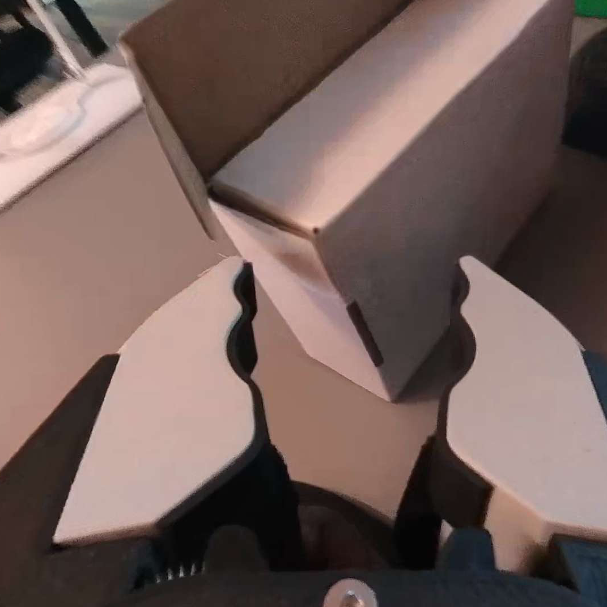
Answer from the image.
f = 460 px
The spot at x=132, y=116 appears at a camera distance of 18.4 inches.
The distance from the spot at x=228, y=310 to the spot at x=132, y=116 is 17.0 inches.
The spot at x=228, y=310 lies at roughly 4.1 inches from the camera.
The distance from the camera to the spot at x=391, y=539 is 6.4 inches.
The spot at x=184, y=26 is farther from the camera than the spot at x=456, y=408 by 1.7 inches.
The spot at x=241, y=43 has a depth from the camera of 5.1 inches.
